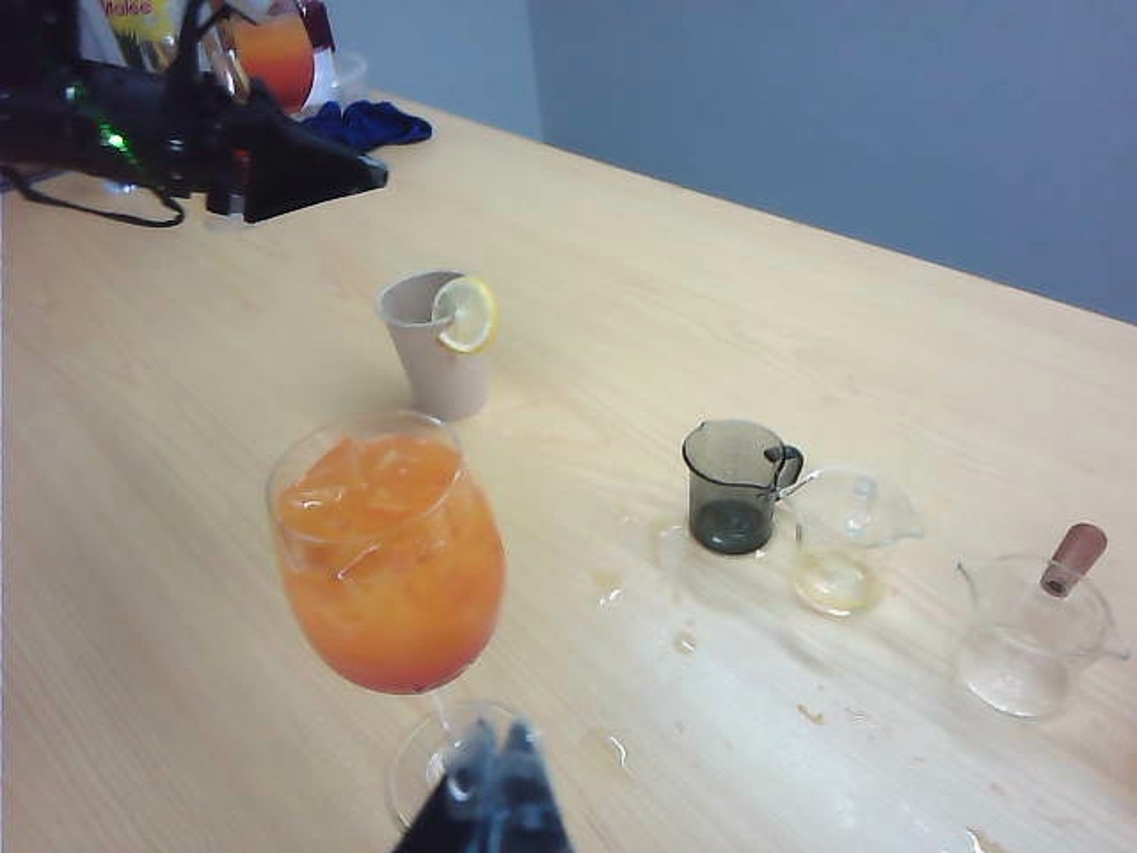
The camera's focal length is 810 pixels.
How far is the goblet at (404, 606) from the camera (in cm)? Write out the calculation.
True size ≈ 6.9 cm
Opposite edges: (317, 650), (503, 557)
Size in the image = √((503 - 317)² + (650 - 557)²) = 208 px
Depth = focal length · true size / size in the image = 810 · 6.9 / 208 = 26.9 cm
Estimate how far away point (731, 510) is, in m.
0.468
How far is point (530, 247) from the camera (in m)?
0.824
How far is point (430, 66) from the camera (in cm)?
206.2
